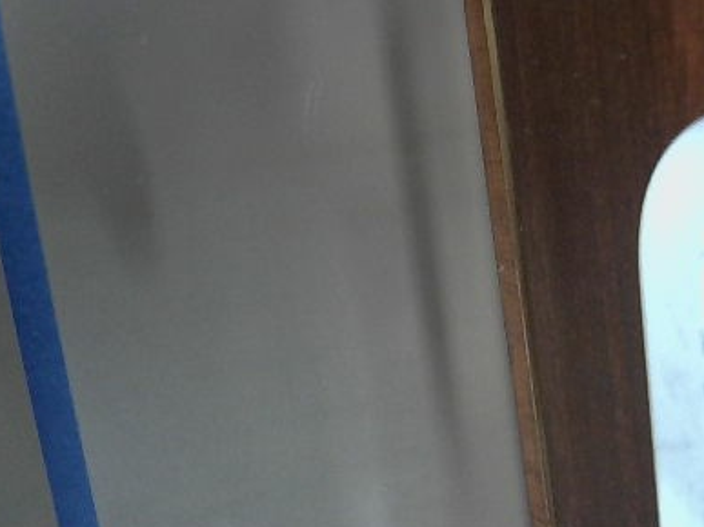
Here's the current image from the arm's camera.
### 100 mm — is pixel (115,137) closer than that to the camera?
No.

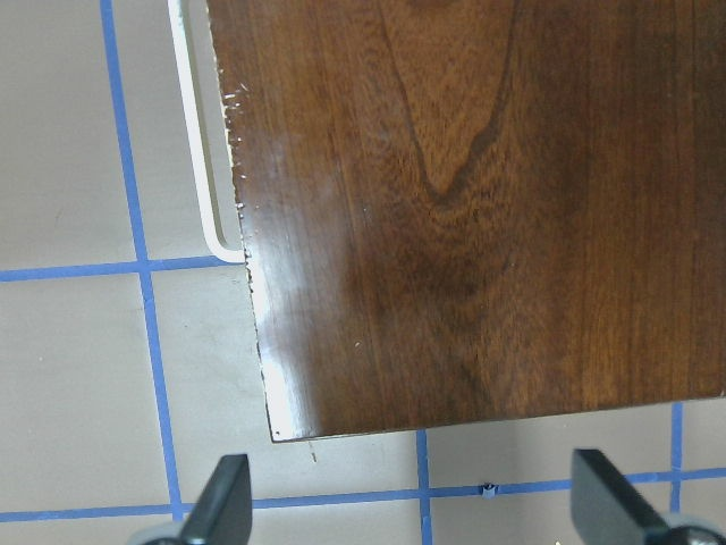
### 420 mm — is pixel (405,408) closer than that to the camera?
Yes.

